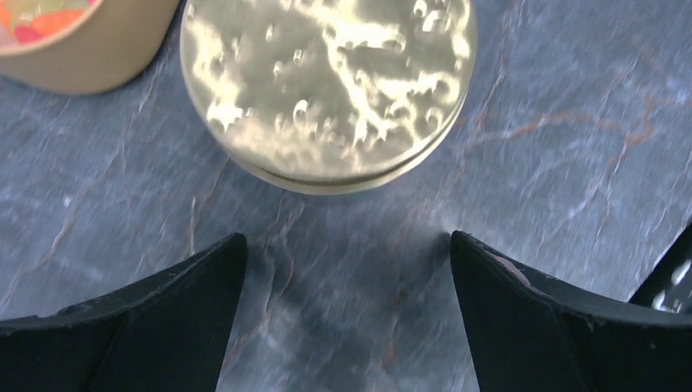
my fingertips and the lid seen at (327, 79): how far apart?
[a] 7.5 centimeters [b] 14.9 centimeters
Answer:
a
